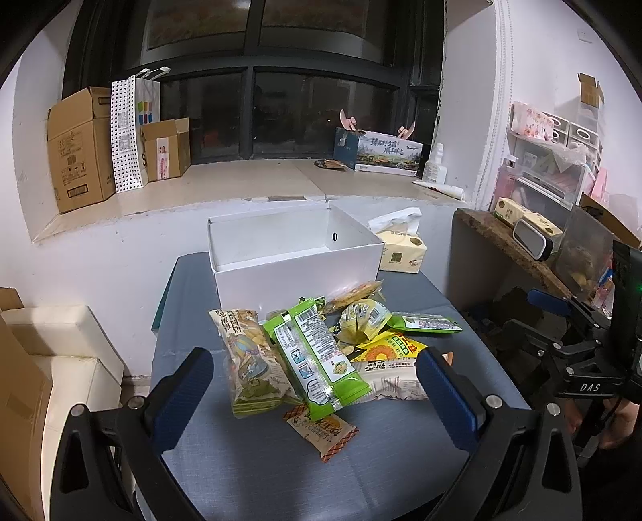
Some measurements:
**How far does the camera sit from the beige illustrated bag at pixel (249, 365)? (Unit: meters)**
approximately 0.236 m

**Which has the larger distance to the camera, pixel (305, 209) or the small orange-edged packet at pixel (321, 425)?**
pixel (305, 209)

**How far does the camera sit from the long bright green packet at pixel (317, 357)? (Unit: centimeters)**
approximately 29.4 cm

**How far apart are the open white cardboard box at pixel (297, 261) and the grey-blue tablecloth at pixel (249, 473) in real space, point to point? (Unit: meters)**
approximately 0.297 m

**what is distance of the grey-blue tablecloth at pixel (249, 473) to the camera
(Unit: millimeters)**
approximately 210 mm

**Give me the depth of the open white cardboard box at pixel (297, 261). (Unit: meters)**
approximately 0.362 m

